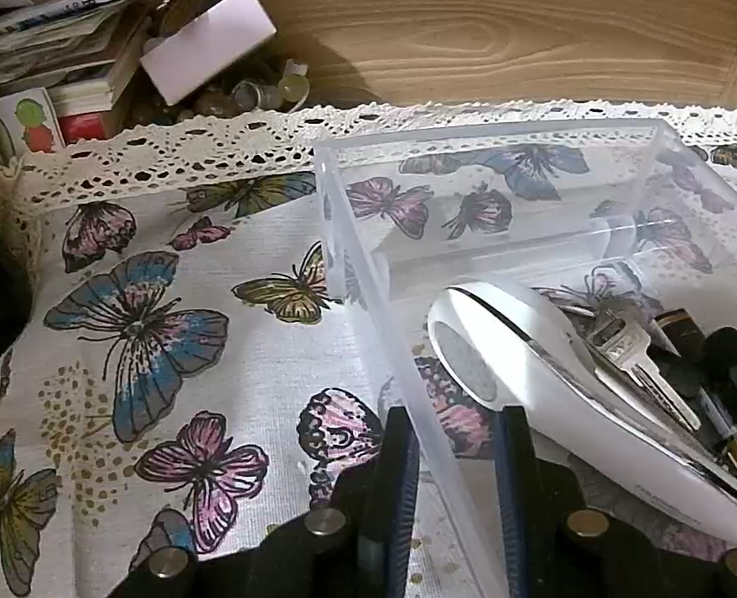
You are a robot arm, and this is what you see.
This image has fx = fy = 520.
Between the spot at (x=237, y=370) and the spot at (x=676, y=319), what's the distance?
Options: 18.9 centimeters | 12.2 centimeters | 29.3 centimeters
18.9 centimeters
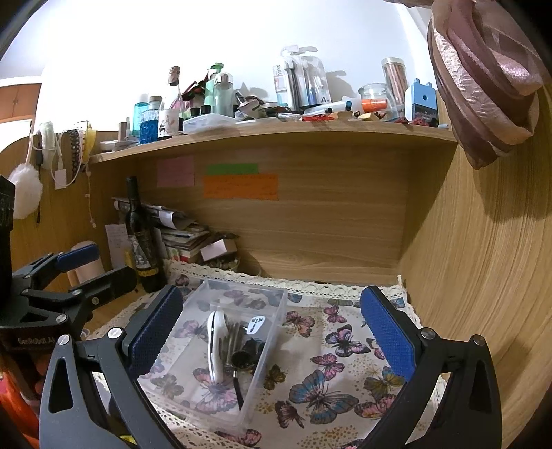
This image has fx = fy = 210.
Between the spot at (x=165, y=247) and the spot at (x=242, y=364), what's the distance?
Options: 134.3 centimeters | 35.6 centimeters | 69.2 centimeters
35.6 centimeters
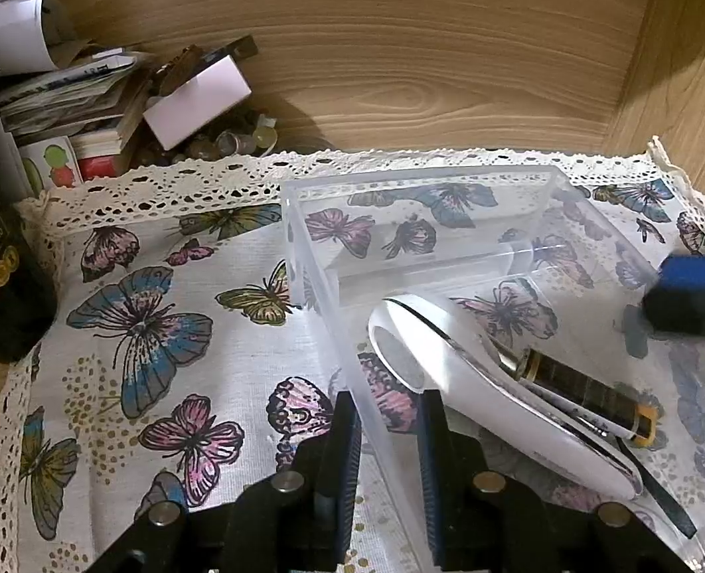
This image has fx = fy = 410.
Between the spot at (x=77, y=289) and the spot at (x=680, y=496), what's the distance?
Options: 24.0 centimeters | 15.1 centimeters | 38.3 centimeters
38.3 centimeters
